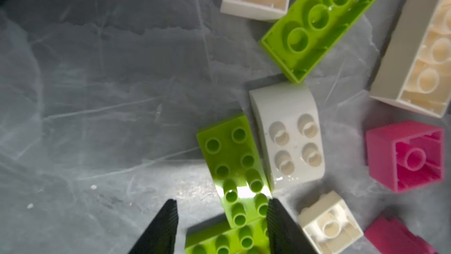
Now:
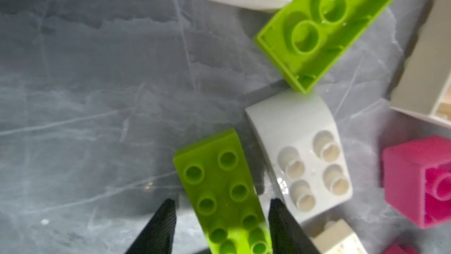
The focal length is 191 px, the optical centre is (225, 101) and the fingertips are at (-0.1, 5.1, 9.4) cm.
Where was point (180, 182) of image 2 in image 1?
[201, 154]
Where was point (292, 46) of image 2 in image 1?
[288, 47]
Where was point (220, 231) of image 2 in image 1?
[233, 194]
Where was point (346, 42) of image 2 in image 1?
[329, 44]
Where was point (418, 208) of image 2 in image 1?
[392, 176]
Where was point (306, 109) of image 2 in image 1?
[295, 95]
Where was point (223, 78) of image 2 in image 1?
[235, 72]
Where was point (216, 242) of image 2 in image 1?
[229, 202]
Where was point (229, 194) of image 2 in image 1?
[240, 163]
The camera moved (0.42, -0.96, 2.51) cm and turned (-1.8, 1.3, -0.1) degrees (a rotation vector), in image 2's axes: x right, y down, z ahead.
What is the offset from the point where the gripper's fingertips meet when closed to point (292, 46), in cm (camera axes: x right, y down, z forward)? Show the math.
Match in image 1: (288, 47)
Lens distortion: small
Without the rotation = (288, 47) rotated by (1.8, -1.3, 0.1) degrees = (284, 41)
Shift in x = 284 - 292 = -8 px, too small to triangulate
Depth ≈ 8.1 cm
Right of the camera = (x - centre x) · depth / focal length = (292 - 225) · 8.1 / 191 = 2.8 cm
Down from the camera = (y - centre y) · depth / focal length = (46 - 101) · 8.1 / 191 = -2.3 cm
From the fingertips = (right, down, depth) - fingertips = (2.8, -2.3, 8.1) - (-0.1, 5.1, 9.4) = (2.9, -7.4, -1.3) cm
Is that point where the fingertips would close? no
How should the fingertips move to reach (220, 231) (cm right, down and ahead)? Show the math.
Match in image 1: (233, 194)
Lens distortion: small
Without the rotation = (233, 194) rotated by (1.8, -1.3, 0.1) degrees = (228, 187)
Shift in y = 187 - 231 = -44 px
Pixels from centre = 187 - 101 = 86 px
Depth = (focal length · move down - pixels from centre · move ahead) / shift = (191 · (-0.96) - 86 · 2.51) / (-44) = (-183.36 - 215.86) / (-44) = -399.22 / (-44) = 9.1 cm
Right of the camera ≈ -0.2 cm
Down from the camera ≈ 5.8 cm
From the fingertips = (right, down, depth) - fingertips = (-0.2, 5.8, 9.1) - (-0.1, 5.1, 9.4) = (-0.1, 0.7, -0.3) cm
Is that point where the fingertips would close? yes
